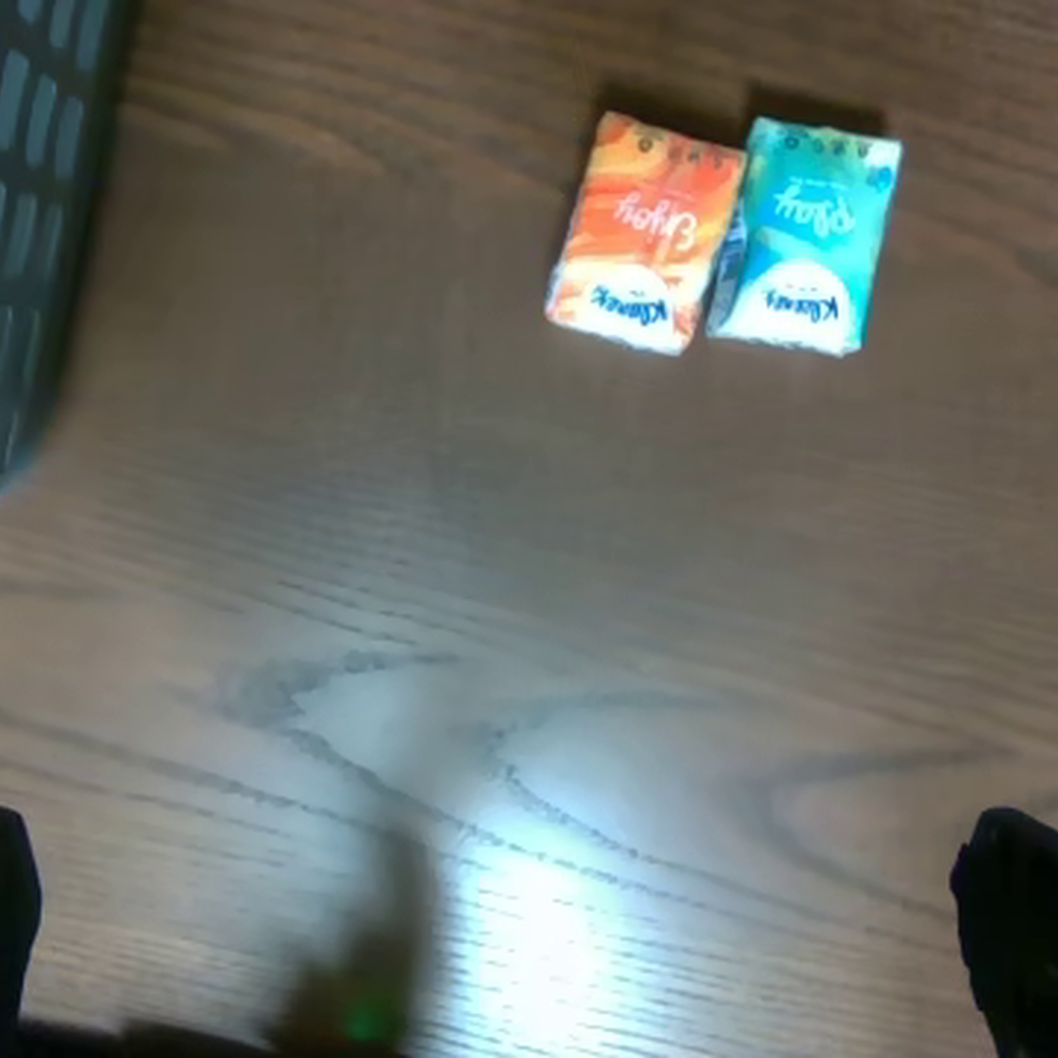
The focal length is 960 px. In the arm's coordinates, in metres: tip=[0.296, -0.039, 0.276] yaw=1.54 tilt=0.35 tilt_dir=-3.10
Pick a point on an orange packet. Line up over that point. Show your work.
Orange packet: pixel (659, 192)
Spot straight below the gripper: (504, 539)
Error right in the image ≈ 0.053 m
Error up in the image ≈ 0.126 m
Image right, in the arm's axes = (cos(yaw), sin(yaw)) = (cos(1.54), sin(1.54)) = (0.031, 1.000)
Image up, in the arm's axes = (-sin(yaw), cos(yaw)) = (-1.000, 0.031)
Move = error right × image right + error up × image up = 0.053 × (0.031, 1.000) + 0.126 × (-1.000, 0.031) = (-0.124, 0.057) m
Target = tip + move = (0.296, -0.039) + (-0.124, 0.057) = (0.172, 0.018) m
Distance to move = √((-0.124)² + 0.057²) = 0.136 m
Lined up already (within 0.02 m)? 0.136 ≥ 0.02, so no
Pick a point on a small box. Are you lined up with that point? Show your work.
Small box: pixel (803, 245)
Spot straight below the gripper: (504, 539)
Error right in the image ≈ 0.102 m
Error up in the image ≈ 0.107 m
Image right, in the arm's axes = (cos(yaw), sin(yaw)) = (cos(1.54), sin(1.54)) = (0.031, 1.000)
Image up, in the arm's axes = (-sin(yaw), cos(yaw)) = (-1.000, 0.031)
Move = error right × image right + error up × image up = 0.102 × (0.031, 1.000) + 0.107 × (-1.000, 0.031) = (-0.104, 0.105) m
Target = tip + move = (0.296, -0.039) + (-0.104, 0.105) = (0.192, 0.066) m
Distance to move = √((-0.104)² + 0.105²) = 0.148 m
Lined up (within 0.02 m)? 0.148 ≥ 0.02, so no
